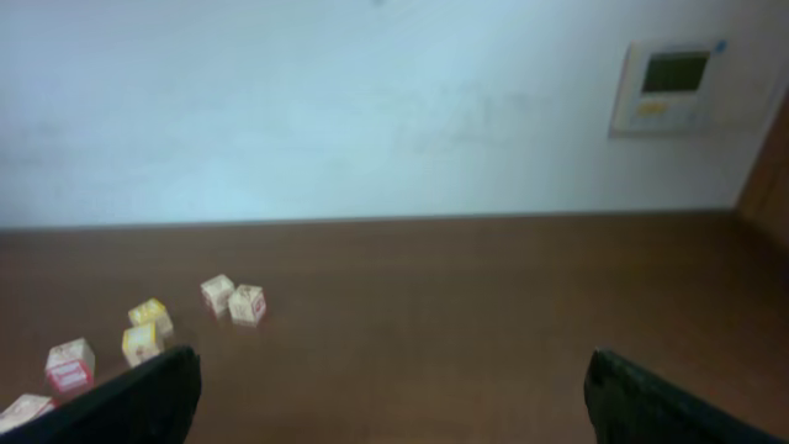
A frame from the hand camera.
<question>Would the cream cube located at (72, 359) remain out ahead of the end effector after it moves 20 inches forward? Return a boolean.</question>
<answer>false</answer>
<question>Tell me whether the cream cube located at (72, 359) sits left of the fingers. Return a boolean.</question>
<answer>true</answer>
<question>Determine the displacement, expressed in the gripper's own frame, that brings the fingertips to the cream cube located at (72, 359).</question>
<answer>left by 12.4 inches; down by 8.5 inches; forward by 8.8 inches</answer>
